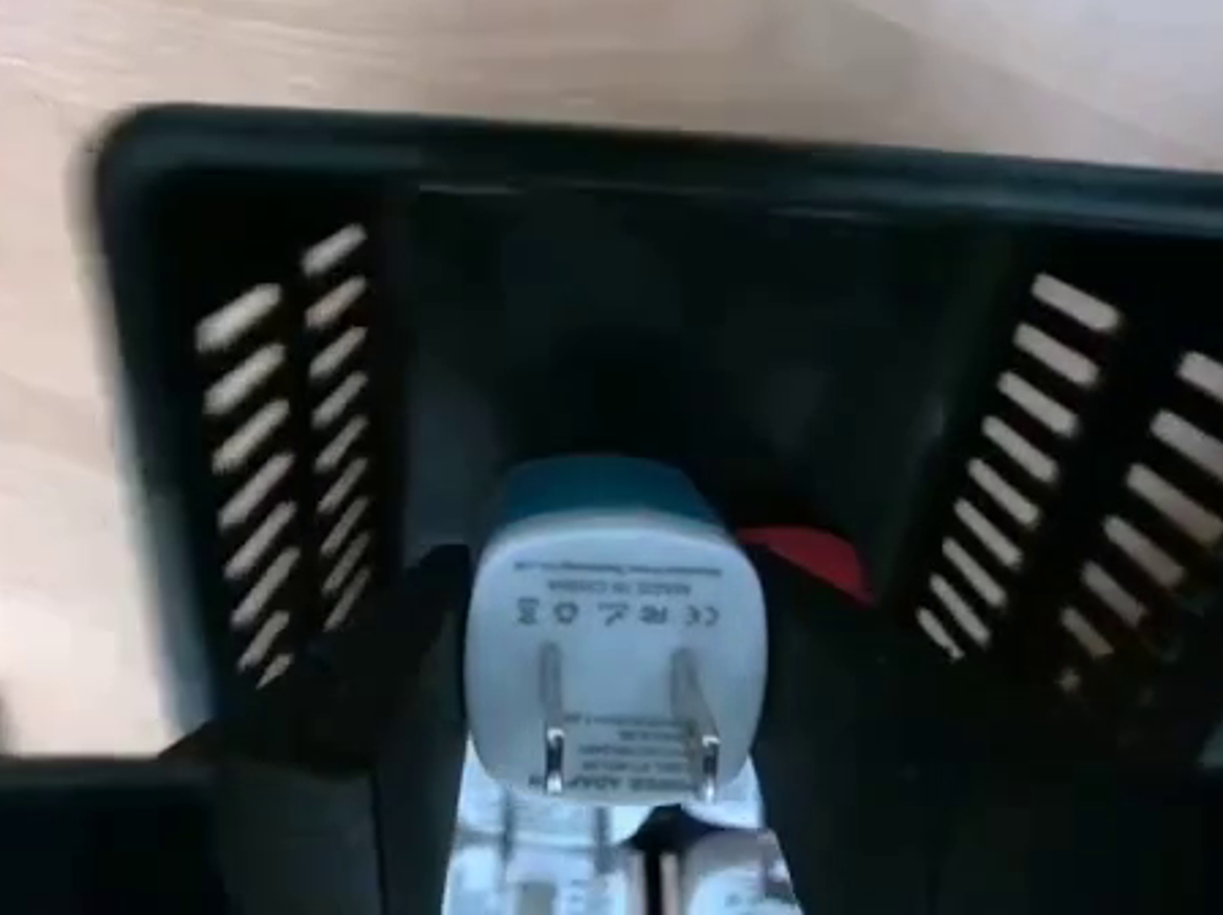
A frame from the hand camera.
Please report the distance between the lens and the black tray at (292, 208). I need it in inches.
roughly 3.9 inches
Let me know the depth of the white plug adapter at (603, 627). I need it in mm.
roughly 89 millimetres
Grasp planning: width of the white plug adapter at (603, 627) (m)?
roughly 0.030 metres
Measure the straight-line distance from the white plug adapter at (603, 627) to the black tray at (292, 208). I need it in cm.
roughly 5.6 centimetres
